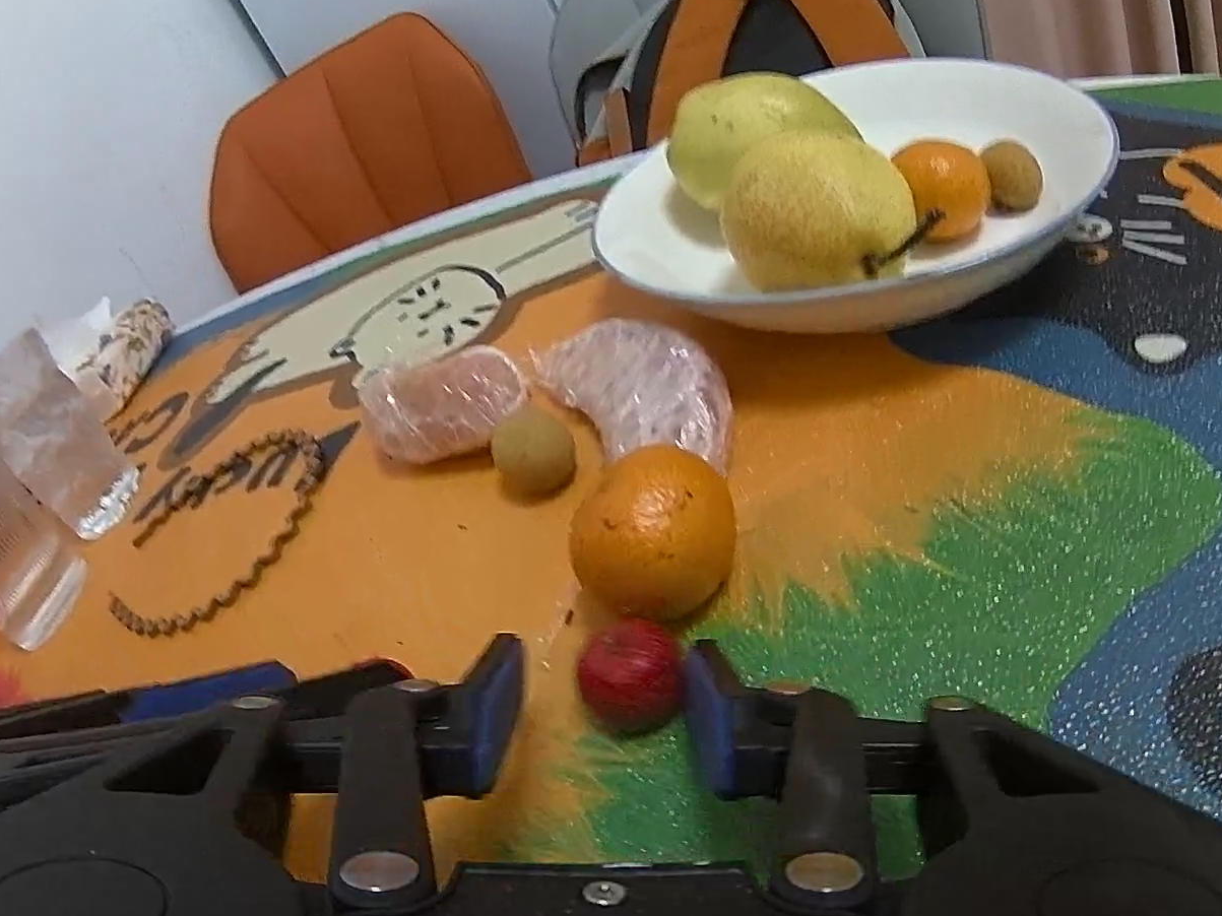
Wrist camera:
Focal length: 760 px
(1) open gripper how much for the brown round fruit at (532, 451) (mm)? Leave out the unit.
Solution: 28
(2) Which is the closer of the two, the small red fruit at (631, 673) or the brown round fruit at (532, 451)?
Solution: small red fruit
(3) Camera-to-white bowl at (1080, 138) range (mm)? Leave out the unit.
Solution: 214
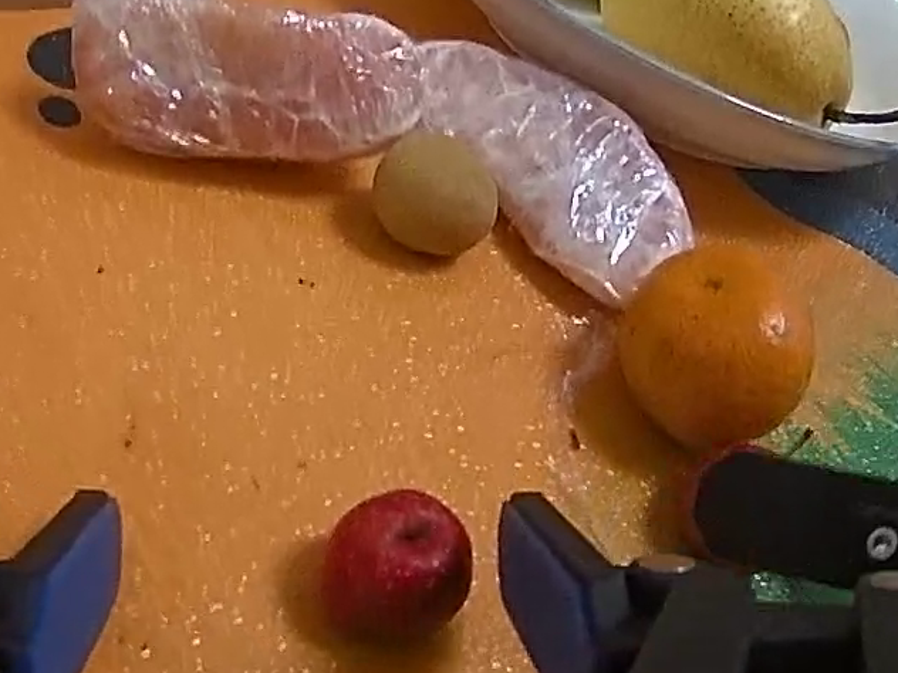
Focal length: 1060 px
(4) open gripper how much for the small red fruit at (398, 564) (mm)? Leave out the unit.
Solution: 24
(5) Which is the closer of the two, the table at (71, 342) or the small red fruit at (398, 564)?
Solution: small red fruit
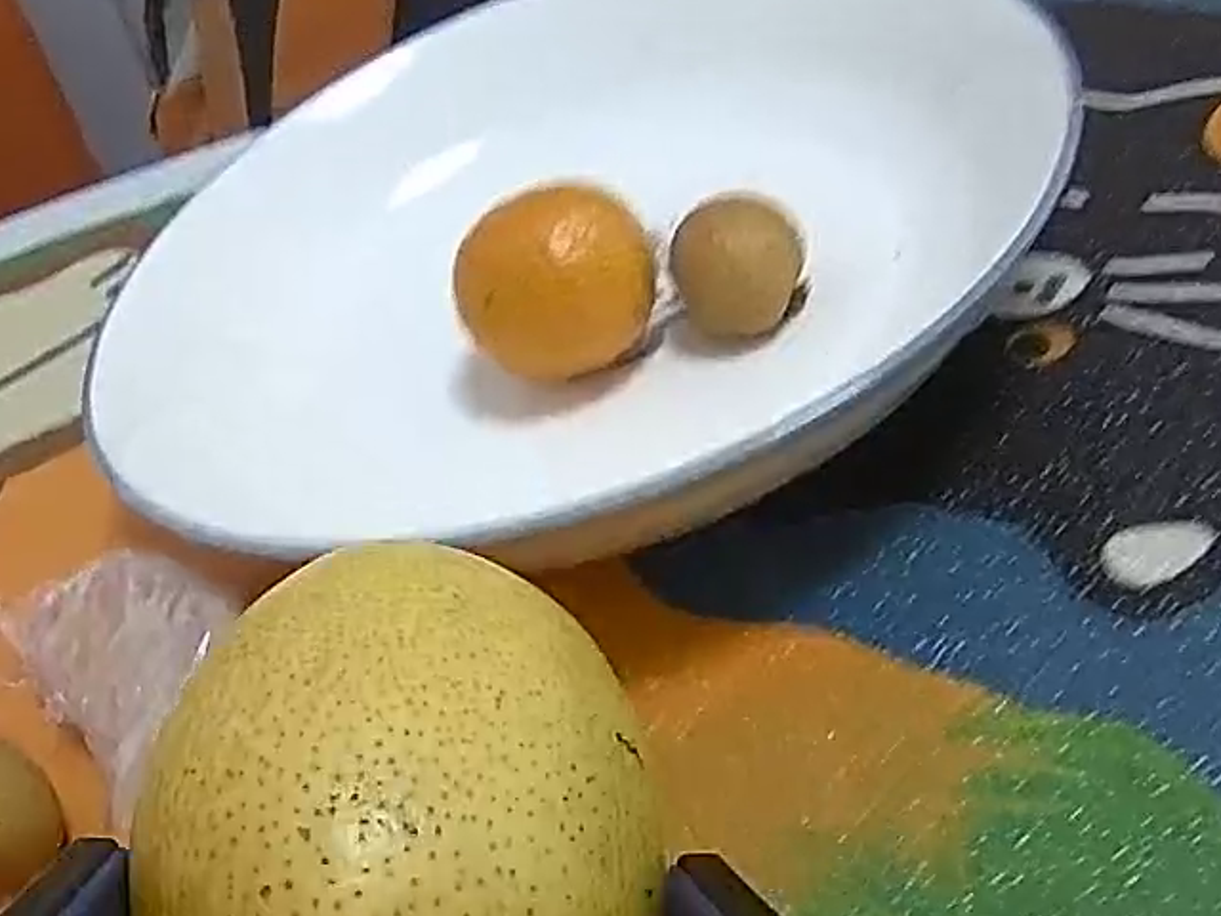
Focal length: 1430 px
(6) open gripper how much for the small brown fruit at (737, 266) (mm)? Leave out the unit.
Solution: 25
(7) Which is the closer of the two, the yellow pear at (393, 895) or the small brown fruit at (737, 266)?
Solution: yellow pear
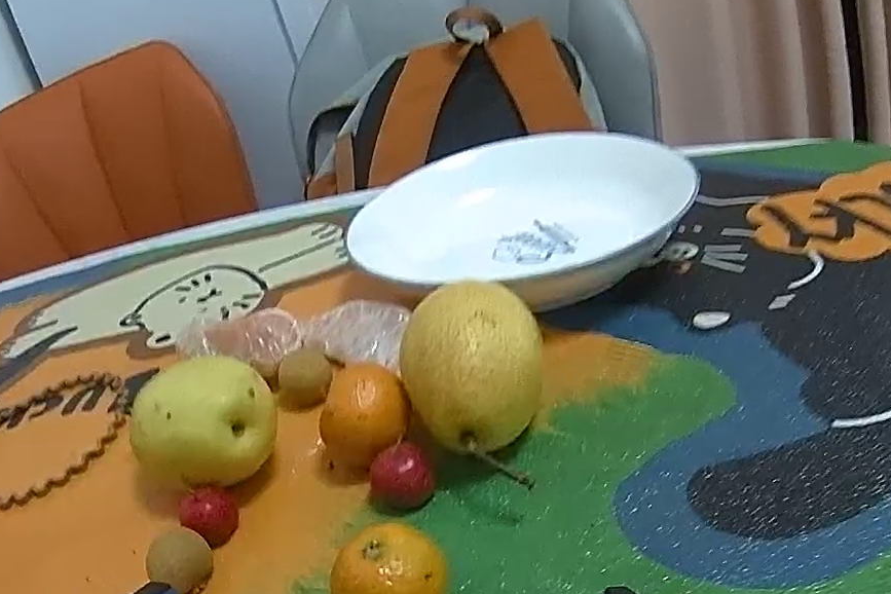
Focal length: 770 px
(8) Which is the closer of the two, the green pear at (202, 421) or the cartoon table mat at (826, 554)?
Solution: cartoon table mat
